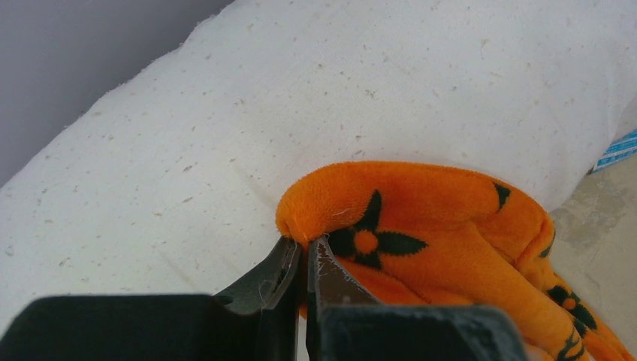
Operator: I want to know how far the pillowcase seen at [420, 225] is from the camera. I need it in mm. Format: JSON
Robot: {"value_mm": 150}
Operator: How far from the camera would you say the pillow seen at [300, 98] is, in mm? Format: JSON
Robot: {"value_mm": 166}
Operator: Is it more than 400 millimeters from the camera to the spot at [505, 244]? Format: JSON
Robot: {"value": false}
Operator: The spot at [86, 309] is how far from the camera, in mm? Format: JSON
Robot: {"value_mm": 32}
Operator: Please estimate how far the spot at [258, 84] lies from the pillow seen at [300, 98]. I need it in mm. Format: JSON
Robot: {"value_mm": 24}
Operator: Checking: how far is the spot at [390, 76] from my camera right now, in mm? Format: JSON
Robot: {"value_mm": 167}
